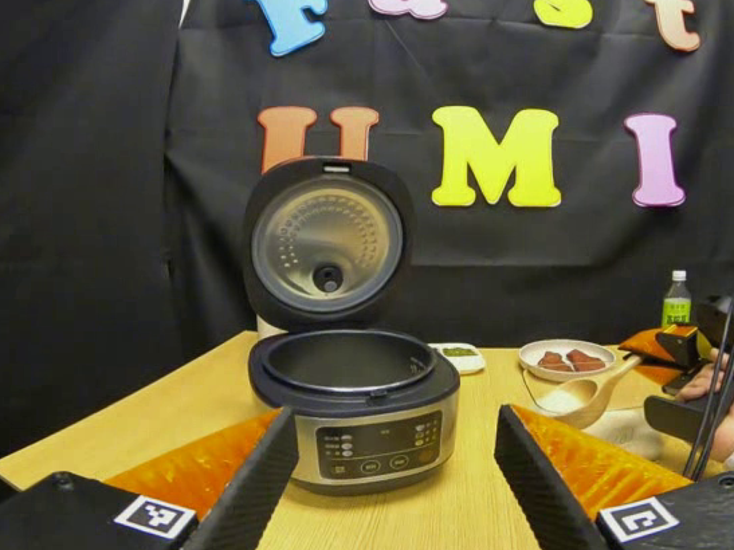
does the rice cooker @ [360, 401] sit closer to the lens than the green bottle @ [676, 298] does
Yes

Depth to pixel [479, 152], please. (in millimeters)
I'd say 1104 millimeters.

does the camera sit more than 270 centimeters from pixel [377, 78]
No

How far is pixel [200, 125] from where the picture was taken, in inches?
The camera is 43 inches from pixel [200, 125].

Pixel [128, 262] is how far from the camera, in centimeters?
Pixel [128, 262] sits about 104 centimeters away.

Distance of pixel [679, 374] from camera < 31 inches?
Yes

